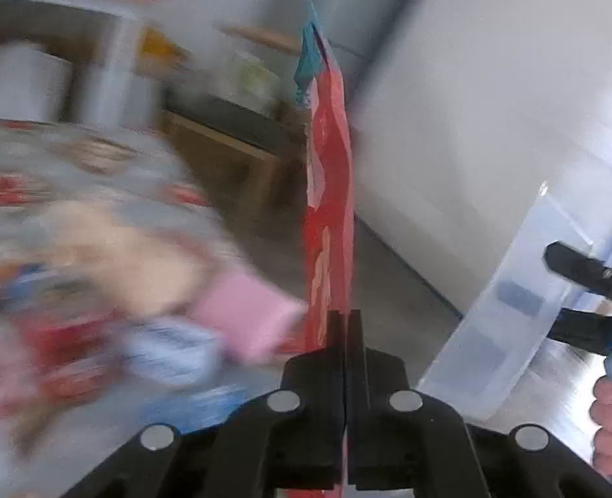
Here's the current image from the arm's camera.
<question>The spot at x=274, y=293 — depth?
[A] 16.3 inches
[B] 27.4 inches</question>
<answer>[A]</answer>
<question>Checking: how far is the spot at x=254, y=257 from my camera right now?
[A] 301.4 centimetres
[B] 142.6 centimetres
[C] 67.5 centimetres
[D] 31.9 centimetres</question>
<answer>[B]</answer>
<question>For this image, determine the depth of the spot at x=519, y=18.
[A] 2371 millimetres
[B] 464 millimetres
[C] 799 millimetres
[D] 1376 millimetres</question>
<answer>[D]</answer>
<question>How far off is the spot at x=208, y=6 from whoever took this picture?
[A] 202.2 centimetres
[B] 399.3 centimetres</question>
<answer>[A]</answer>
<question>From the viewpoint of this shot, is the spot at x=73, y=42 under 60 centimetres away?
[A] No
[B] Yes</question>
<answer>[A]</answer>
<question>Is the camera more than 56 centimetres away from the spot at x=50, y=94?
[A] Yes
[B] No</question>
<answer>[A]</answer>
